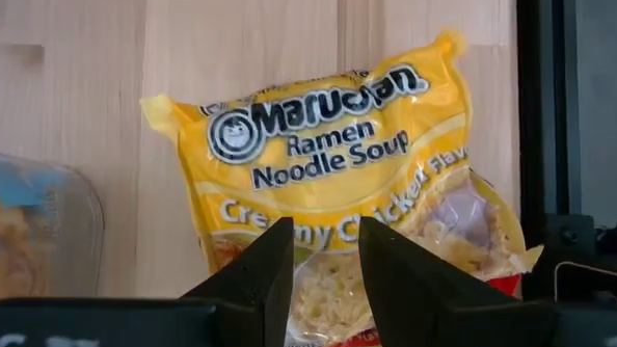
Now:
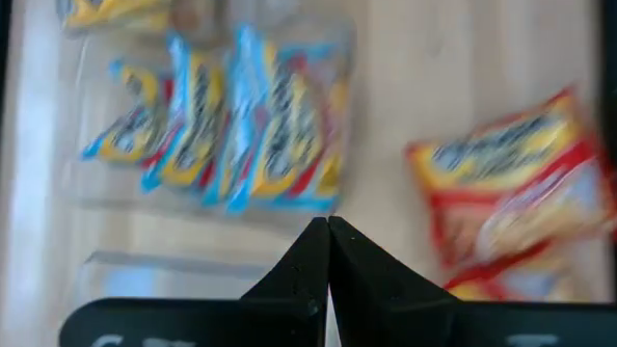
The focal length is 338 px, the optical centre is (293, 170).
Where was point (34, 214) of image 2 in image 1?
out of view
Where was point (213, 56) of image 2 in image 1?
out of view
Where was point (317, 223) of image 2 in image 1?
on the gripper
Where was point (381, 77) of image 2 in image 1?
[162, 183]
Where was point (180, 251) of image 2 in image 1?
out of view
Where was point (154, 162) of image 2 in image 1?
out of view
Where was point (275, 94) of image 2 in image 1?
out of view
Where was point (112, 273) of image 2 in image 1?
out of view
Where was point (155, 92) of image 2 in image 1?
out of view
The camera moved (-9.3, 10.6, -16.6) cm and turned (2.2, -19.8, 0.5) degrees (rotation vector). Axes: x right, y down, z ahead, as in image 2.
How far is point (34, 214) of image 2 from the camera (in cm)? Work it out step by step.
In image 1: out of view, so can't triangulate
Depth ≈ 45.2 cm
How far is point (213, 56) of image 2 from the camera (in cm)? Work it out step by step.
In image 1: out of view, so can't triangulate
Depth ≈ 29.7 cm
